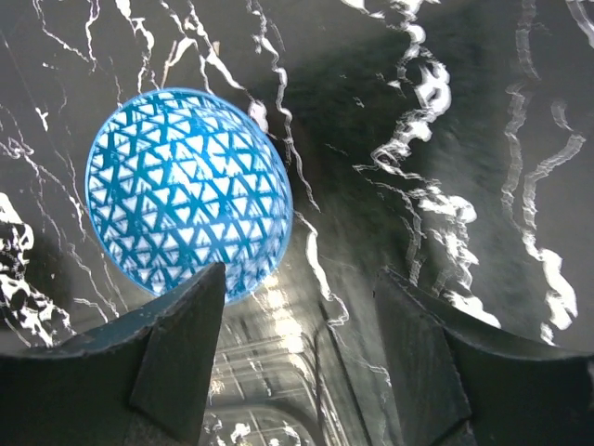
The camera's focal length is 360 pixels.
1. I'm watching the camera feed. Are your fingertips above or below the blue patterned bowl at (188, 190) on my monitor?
Below
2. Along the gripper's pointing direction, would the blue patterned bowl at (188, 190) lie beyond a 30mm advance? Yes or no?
Yes
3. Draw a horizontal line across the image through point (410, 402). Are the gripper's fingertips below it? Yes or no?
No
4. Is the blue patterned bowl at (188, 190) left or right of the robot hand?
Left
